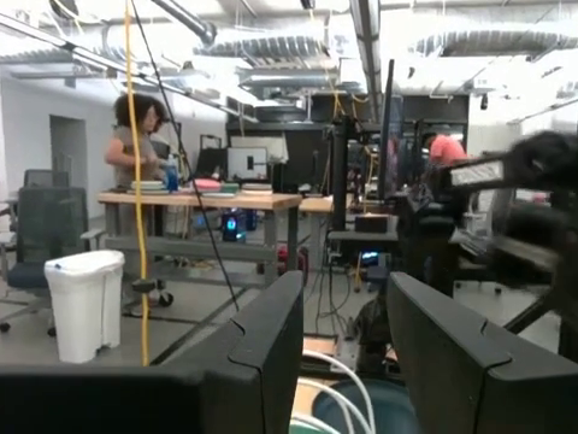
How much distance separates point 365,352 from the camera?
0.786 m

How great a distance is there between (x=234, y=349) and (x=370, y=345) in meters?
0.782

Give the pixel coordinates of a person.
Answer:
[143, 133]

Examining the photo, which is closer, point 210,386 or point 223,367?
point 210,386

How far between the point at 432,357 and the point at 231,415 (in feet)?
0.152

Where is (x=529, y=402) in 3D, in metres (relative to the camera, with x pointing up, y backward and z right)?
(-0.023, -0.046, 0.030)

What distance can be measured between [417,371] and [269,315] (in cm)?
3.5

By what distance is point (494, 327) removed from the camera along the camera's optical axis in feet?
0.224

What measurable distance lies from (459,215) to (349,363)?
0.403 metres

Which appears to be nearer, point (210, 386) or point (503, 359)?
point (210, 386)

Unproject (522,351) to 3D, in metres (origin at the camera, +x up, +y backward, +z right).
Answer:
(-0.022, -0.060, 0.038)

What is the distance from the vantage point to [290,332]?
0.079 m

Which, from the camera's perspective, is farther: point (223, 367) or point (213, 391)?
point (223, 367)

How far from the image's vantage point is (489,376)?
5.5 centimetres

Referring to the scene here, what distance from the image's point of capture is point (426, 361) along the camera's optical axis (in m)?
0.077

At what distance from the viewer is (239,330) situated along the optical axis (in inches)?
2.76

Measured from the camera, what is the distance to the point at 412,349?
0.278ft

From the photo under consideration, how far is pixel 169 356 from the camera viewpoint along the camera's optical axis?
261.1 cm
